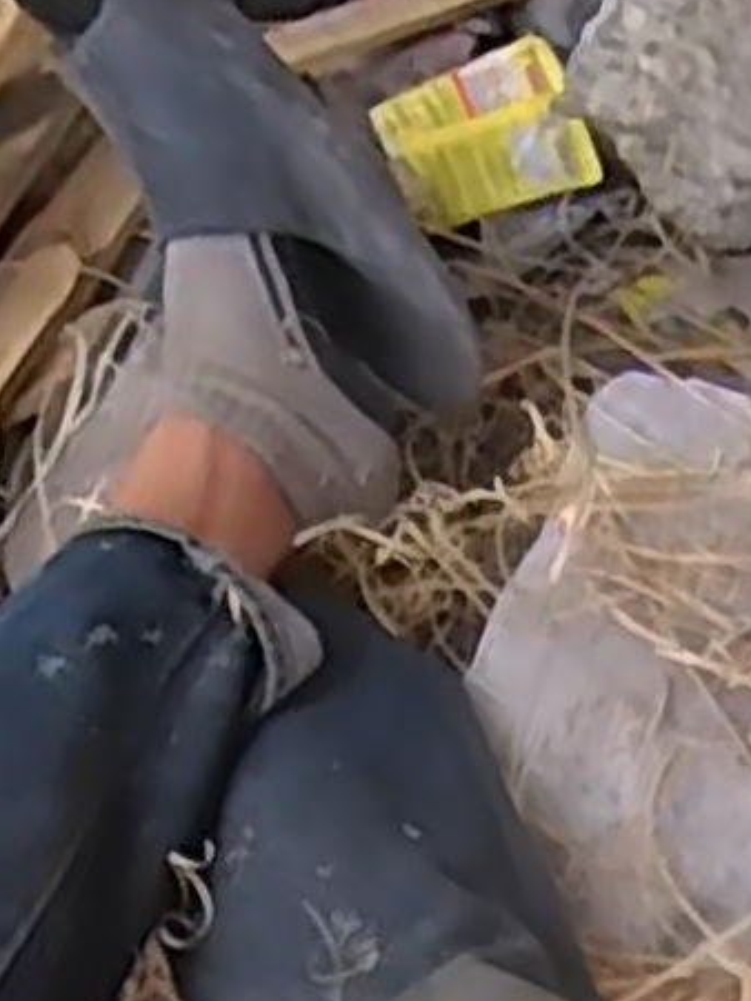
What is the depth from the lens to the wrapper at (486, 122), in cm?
103.8
